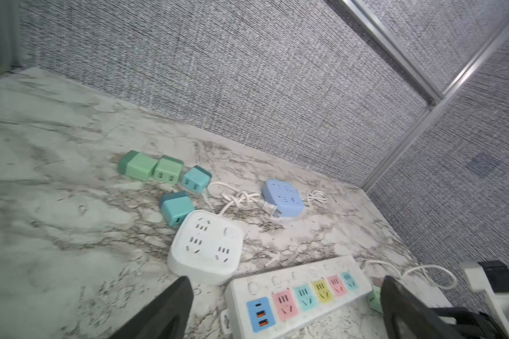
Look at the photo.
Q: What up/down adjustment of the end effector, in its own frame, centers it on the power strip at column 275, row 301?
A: down: 7.1 in
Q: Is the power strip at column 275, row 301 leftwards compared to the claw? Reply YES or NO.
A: YES
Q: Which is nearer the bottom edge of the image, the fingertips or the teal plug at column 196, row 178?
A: the fingertips
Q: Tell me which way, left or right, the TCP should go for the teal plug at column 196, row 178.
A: left
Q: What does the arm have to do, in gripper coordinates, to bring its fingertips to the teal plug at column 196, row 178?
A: left: 6.5 in, then down: 3.3 in, then forward: 10.5 in
